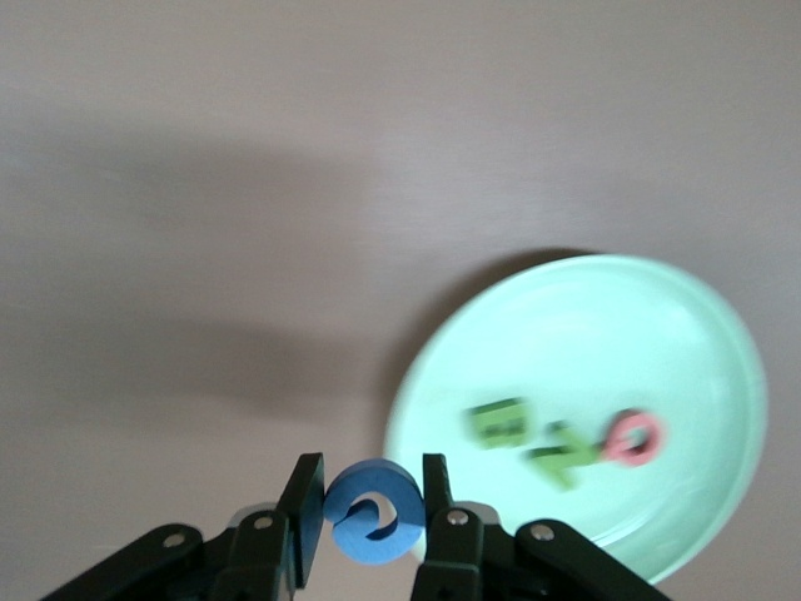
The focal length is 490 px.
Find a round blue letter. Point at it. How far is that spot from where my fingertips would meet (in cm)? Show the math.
Where the fingertips would meet: pixel (371, 479), depth ≈ 16.4 cm
Round blue letter: pixel (373, 511), depth ≈ 14.5 cm
Ahead = object depth - fingertip depth = 14.5 - 16.4 = -1.9 cm
Right of the fingertips ≈ 0.2 cm
Down from the fingertips ≈ 0.3 cm
Total distance = √(ahead² + right² + down²) = √((-1.9)² + 0.2² + 0.3²) = 1.9 cm
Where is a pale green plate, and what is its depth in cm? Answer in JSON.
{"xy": [588, 413], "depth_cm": 26.5}
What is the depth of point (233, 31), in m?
0.211
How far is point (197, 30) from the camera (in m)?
0.210
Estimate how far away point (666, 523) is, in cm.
27.4
